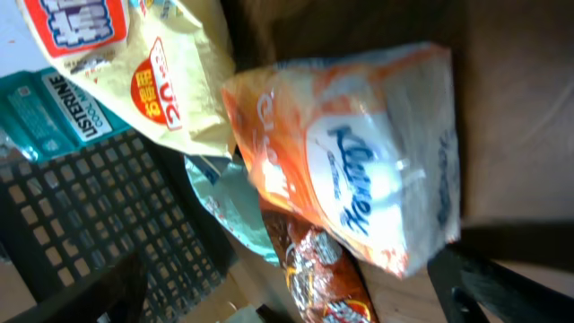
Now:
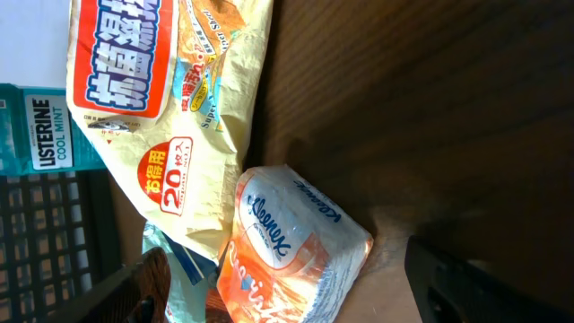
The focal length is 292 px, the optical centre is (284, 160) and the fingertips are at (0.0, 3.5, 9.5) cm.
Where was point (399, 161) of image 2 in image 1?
out of view
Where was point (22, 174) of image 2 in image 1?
[79, 148]
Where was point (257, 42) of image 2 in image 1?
out of view
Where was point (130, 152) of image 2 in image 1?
[118, 84]
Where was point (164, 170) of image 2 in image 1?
[156, 88]
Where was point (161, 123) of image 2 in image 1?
[134, 41]
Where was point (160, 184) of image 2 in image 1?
[158, 104]
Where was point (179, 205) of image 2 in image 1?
[179, 115]
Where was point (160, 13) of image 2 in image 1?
out of view
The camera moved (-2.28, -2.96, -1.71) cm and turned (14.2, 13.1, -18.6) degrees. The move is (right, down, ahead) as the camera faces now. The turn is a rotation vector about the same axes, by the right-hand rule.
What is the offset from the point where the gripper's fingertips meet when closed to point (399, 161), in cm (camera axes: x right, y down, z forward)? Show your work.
In image 1: out of view, so can't triangulate
Depth by eye: about 9.6 cm
Right of the camera = (x - centre x) * depth / focal length = (399 - 284) * 9.6 / 292 = 3.8 cm
Down from the camera = (y - centre y) * depth / focal length = (161 - 160) * 9.6 / 292 = 0.0 cm
From the fingertips = (right, down, depth) - fingertips = (3.8, 0.0, 9.6) - (0.0, 3.5, 9.5) = (3.8, -3.5, 0.1) cm
Is that point where the fingertips would close? no
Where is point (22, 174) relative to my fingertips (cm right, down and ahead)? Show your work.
In image 1: (79, 148)
Lens distortion: small
With the camera's turn undone = (79, 148) rotated by (-14.2, -13.1, 18.6) degrees = (-32, 134)
Parallax in x = -32 - 22 = -54 px
Pixels from centre = -32 - 284 = -316 px
Depth = (focal length * move right - pixels from centre * move ahead) / parallax = (292 * (-2.28) - (-316) * (-1.71)) / (-54) = (-665.76 - 540.36) / (-54) = -1206.12 / (-54) = 22.3 cm
Right of the camera: about -20.2 cm
Down from the camera: about 1.1 cm
From the fingertips = (right, down, depth) - fingertips = (-20.2, 1.1, 22.3) - (0.0, 3.5, 9.5) = (-20.2, -2.4, 12.8) cm
Is that point where the fingertips would close? no
